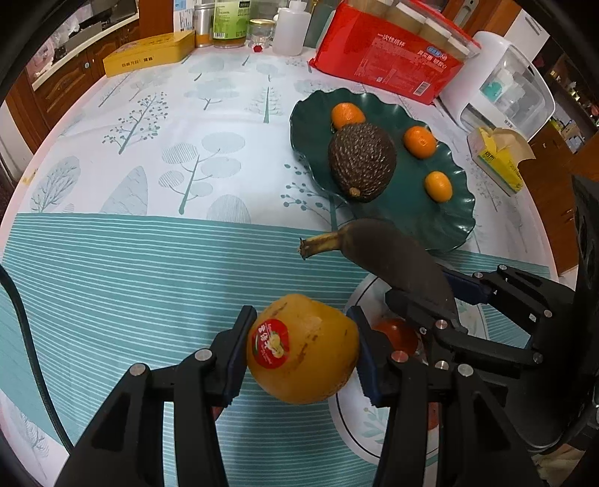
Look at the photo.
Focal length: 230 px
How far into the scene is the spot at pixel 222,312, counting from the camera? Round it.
15 cm
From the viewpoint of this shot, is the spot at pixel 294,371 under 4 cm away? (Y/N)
N
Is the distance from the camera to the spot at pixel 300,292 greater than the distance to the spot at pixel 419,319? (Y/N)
Y
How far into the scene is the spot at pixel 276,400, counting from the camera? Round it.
13 cm
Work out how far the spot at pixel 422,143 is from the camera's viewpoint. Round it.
23 cm
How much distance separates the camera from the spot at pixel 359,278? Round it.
18 cm
